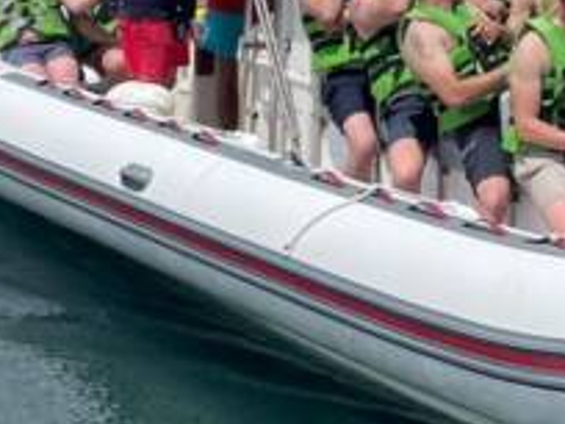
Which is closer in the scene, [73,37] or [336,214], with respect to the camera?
[336,214]

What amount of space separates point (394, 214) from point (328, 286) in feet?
1.30

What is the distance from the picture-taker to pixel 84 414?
8.81 m

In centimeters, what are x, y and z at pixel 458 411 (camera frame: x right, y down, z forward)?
(67, 76, 792)

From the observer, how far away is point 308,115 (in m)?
9.24

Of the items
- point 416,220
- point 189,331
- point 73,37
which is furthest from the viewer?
point 73,37

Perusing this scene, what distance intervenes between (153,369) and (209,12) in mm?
1774

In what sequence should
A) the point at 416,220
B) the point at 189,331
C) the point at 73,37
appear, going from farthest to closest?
the point at 73,37 → the point at 189,331 → the point at 416,220

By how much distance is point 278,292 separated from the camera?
8.57m

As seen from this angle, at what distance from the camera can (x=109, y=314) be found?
994 centimetres

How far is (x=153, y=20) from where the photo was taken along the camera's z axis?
10.5 m

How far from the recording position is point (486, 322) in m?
7.41

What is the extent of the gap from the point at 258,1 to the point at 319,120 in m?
0.76

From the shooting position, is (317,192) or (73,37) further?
(73,37)

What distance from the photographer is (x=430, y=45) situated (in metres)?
8.28

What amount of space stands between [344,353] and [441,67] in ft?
3.97

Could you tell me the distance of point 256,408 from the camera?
8.80m

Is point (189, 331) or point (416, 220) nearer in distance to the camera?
point (416, 220)

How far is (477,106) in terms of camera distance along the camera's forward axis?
8.42m

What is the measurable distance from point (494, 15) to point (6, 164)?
314cm

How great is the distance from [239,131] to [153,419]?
5.66 feet

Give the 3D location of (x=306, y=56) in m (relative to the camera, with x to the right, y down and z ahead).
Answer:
(0.10, -0.69, 9.29)

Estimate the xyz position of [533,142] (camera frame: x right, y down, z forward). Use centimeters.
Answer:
(96, -26, 794)
